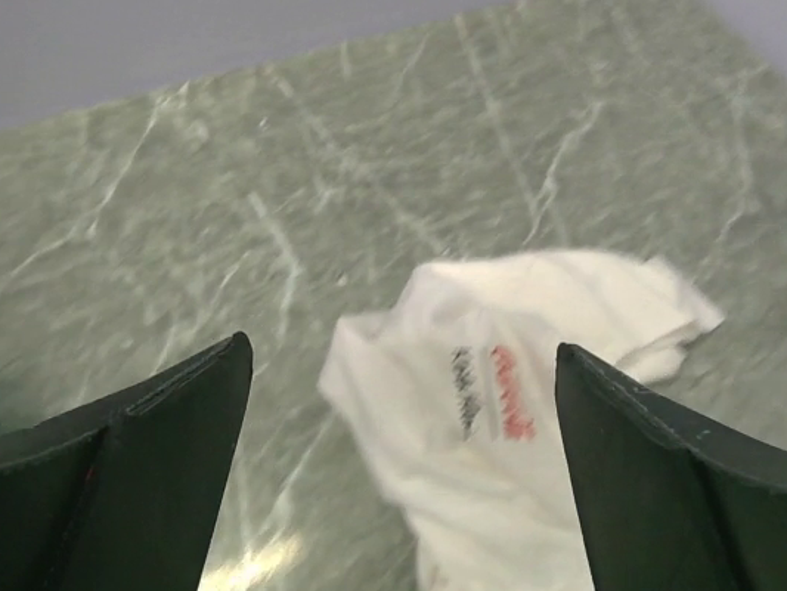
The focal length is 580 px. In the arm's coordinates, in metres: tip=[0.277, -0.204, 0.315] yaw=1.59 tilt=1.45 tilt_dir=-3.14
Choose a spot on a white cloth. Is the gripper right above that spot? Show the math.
White cloth: pixel (442, 380)
Spot straight below the gripper: (366, 538)
Error right in the picture ≈ 0.041 m
Error up in the picture ≈ 0.083 m
Picture right, in the arm's axes = (cos(yaw), sin(yaw)) = (cos(1.59), sin(1.59)) = (-0.019, 1.000)
Picture up, in the arm's axes = (-sin(yaw), cos(yaw)) = (-1.000, -0.019)
Move = error right × picture right + error up × picture up = 0.041 × (-0.019, 1.000) + 0.083 × (-1.000, -0.019) = (-0.084, 0.039) m
Target = tip + move = (0.277, -0.204) + (-0.084, 0.039) = (0.193, -0.165) m
Distance to move = √((-0.084)² + 0.039²) = 0.093 m
Lined up (within 0.02 m)? 0.093 ≥ 0.02, so no
